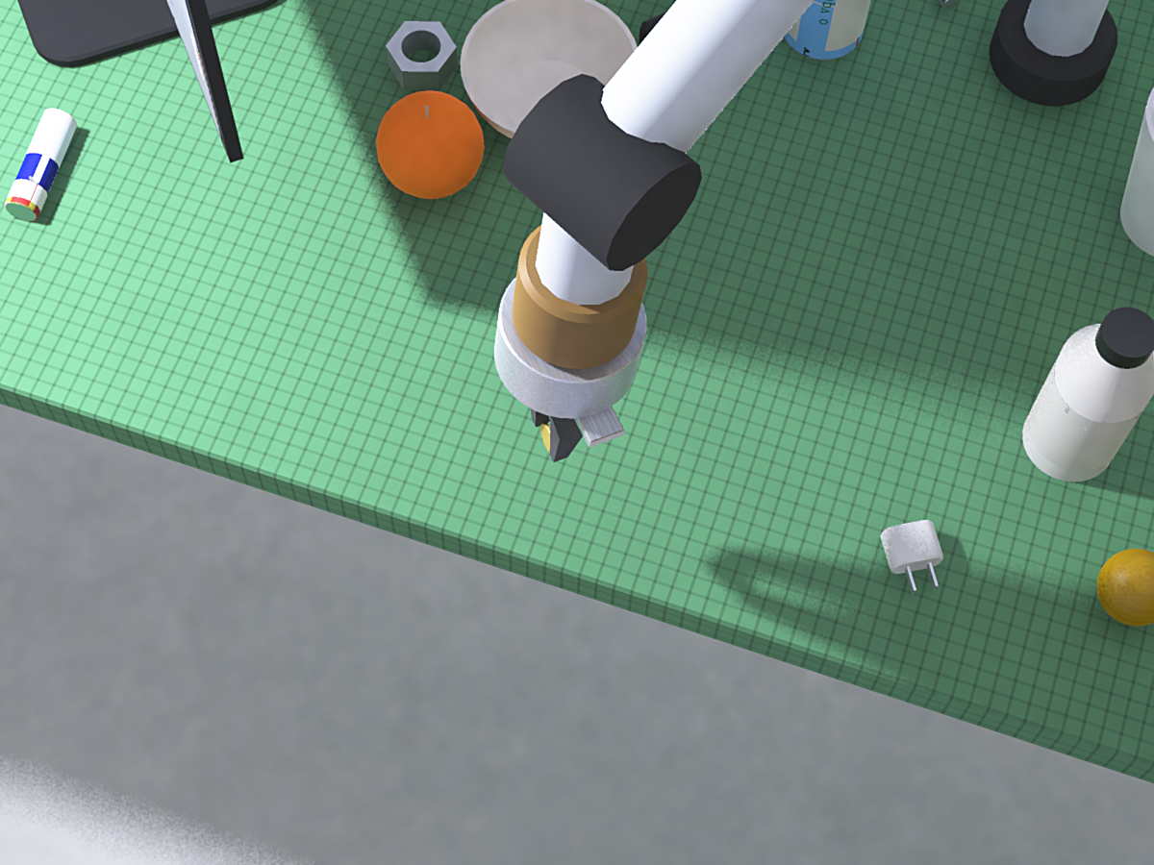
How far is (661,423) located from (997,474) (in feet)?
0.646

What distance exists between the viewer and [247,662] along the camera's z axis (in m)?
1.939

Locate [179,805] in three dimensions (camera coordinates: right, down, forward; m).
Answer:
(-0.380, 0.357, 1.877)

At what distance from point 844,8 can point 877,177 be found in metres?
0.106

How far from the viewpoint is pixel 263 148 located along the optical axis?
1.223m

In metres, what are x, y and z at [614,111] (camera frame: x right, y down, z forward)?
(0.015, -0.132, 0.809)

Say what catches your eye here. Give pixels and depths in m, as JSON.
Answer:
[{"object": "battery", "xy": [40, 164], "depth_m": 1.191}, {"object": "bowl", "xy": [539, 54], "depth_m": 1.248}]

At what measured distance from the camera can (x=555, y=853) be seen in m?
1.863

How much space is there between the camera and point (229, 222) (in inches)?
47.21

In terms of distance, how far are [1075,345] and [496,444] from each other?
330 millimetres

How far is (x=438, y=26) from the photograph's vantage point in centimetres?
124.0

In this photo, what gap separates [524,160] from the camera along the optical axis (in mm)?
817

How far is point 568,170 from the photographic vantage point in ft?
2.644

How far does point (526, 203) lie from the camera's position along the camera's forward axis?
1208 millimetres

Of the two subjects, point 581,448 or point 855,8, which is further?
point 855,8

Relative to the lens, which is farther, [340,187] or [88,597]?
[88,597]

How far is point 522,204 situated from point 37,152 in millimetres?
296

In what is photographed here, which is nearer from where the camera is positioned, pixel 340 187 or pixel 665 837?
pixel 340 187
